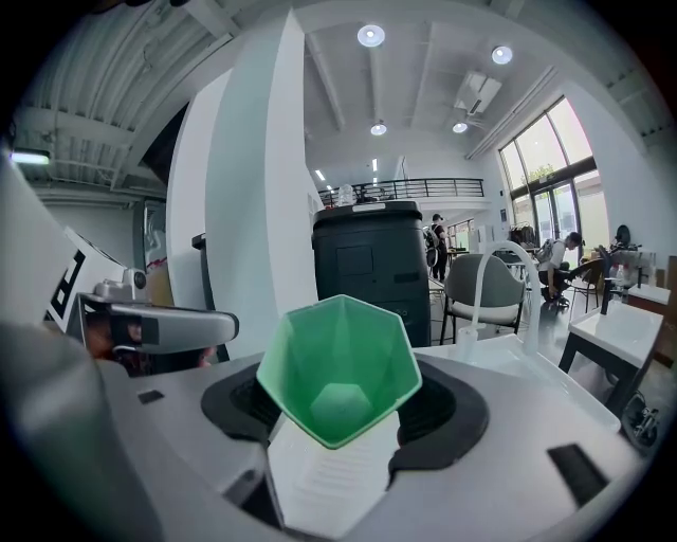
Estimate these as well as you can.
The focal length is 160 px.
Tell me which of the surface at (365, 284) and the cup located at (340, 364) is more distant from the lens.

the surface at (365, 284)

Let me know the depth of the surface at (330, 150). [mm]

5056 mm

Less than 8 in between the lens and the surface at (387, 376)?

yep

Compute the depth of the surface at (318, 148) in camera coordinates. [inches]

196.7 in

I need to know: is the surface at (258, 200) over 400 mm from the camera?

nope

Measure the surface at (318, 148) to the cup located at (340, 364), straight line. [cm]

673.4 cm

